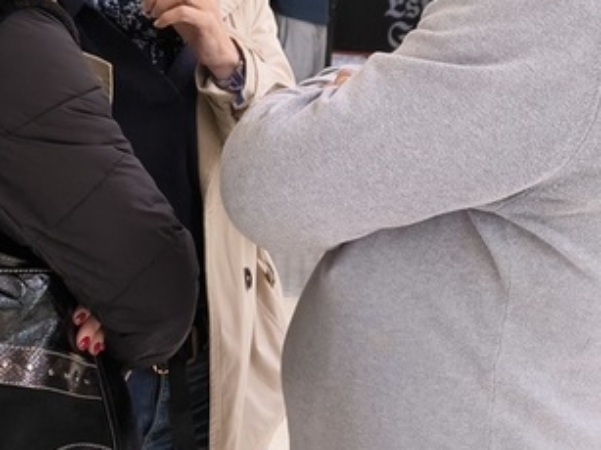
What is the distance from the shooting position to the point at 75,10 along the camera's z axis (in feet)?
4.54

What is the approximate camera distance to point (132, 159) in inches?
40.9

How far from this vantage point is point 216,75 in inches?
50.3

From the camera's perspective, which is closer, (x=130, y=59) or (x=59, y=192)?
(x=59, y=192)

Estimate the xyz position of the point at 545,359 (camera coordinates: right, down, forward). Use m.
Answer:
(0.19, 0.10, 0.99)

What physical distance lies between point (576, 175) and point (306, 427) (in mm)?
362

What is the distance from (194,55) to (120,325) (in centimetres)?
39

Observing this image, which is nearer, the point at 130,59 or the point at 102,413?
the point at 102,413

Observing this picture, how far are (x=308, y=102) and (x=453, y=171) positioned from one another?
14 centimetres

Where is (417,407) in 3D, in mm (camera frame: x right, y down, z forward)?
(95, 148, 1024)

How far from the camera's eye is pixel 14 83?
3.14 feet

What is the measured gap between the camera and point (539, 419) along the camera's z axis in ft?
3.29

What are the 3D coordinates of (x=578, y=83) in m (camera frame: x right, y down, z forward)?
(0.20, -0.10, 0.89)

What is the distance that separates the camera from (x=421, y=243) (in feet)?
3.29

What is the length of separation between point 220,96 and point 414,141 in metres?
0.44

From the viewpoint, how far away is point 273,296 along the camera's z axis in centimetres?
153

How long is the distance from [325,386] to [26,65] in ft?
1.25

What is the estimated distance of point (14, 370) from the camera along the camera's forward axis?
98cm

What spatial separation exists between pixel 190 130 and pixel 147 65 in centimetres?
9

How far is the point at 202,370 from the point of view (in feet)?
4.53

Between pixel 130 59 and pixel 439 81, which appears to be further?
pixel 130 59
